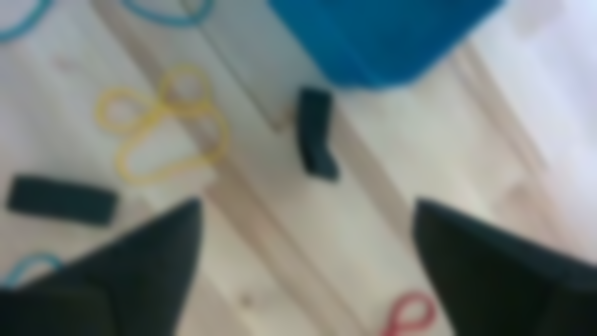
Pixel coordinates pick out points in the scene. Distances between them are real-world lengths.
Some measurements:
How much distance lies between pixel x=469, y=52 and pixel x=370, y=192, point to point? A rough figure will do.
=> 12 cm
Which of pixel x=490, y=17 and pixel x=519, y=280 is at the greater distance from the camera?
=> Pixel x=490, y=17
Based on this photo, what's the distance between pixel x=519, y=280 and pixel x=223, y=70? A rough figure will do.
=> 19 cm
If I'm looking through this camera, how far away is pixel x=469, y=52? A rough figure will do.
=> 24 cm
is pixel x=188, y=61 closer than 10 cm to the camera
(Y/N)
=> N
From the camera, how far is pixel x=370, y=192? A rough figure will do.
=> 23 cm
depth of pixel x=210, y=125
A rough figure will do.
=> 21 cm
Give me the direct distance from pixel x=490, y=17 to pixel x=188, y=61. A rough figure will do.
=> 21 cm
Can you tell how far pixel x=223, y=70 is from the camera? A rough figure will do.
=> 21 cm
